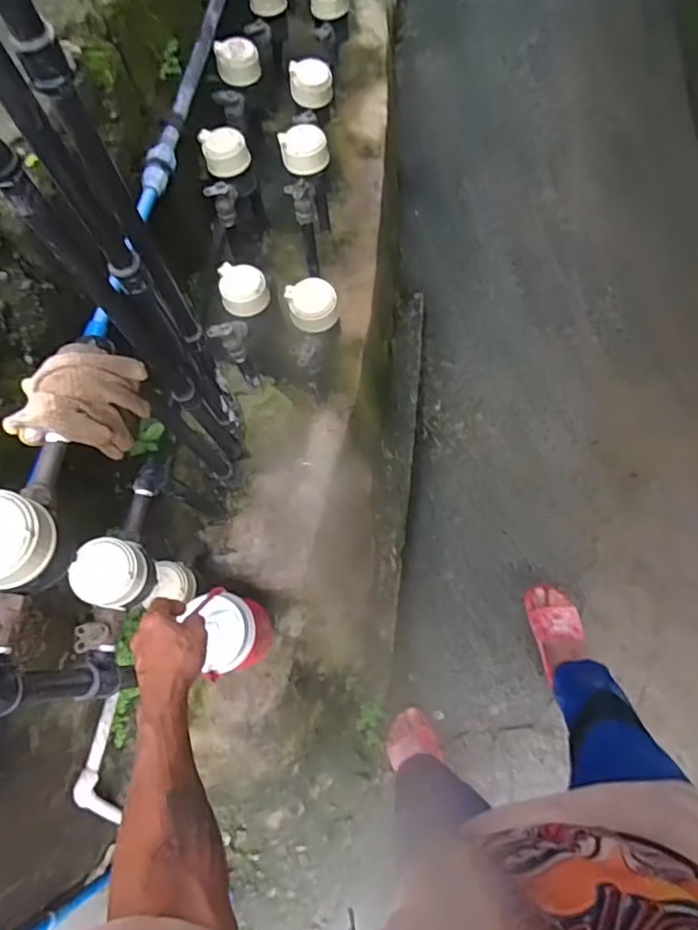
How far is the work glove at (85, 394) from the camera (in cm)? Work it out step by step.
Edges: (4, 418), (149, 417)
Actual size ~ 16.3 cm
Apparent size = sqrt((149 - 4)**2 + (418 - 417)**2) = 145 px
Focal length ~ 570 px
Distance = focal length * actual size / apparent size = 570 * 16.3 / 145 = 64.1 cm
